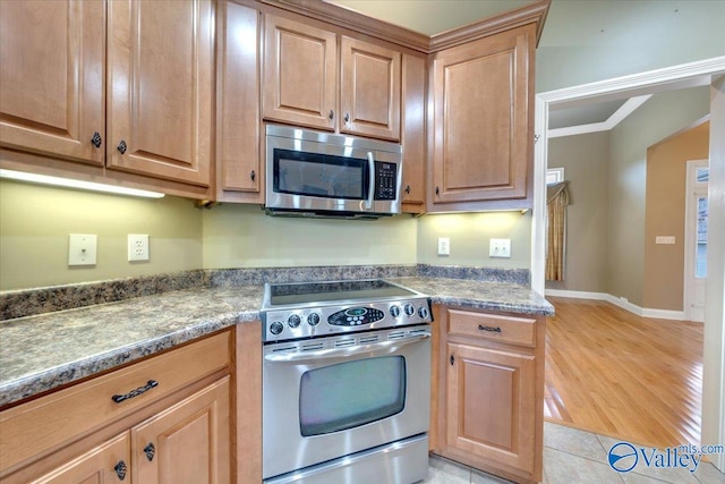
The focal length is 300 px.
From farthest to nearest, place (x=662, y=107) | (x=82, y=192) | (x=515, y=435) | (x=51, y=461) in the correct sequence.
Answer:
1. (x=662, y=107)
2. (x=515, y=435)
3. (x=82, y=192)
4. (x=51, y=461)

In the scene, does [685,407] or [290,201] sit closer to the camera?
[290,201]

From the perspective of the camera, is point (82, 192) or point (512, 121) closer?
point (82, 192)

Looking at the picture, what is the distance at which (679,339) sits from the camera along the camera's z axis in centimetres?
346

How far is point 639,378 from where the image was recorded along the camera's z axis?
257cm

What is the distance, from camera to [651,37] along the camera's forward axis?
1.78m

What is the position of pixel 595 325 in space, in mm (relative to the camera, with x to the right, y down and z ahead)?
(3166, 1140, 4016)

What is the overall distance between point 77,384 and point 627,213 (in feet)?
21.5

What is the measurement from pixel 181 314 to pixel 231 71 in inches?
44.5

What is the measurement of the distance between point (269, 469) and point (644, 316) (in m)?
5.54

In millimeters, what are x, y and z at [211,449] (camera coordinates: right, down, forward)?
(-533, 730, 1040)

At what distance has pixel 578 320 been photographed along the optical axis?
4305 millimetres

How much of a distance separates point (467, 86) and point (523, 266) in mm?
1137

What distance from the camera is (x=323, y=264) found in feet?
6.38

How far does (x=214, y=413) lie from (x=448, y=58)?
2.12 m

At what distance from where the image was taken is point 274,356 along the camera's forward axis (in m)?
1.15

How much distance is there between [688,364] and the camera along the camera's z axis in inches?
111

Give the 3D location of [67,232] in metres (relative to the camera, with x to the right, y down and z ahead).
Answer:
(-1.09, -0.03, 1.09)

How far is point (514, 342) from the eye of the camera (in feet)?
4.43

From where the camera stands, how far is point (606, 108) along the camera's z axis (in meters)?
4.77

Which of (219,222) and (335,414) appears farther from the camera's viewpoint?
(219,222)

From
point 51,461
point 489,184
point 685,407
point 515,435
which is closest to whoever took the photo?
point 51,461

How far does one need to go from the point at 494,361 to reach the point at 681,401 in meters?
2.02
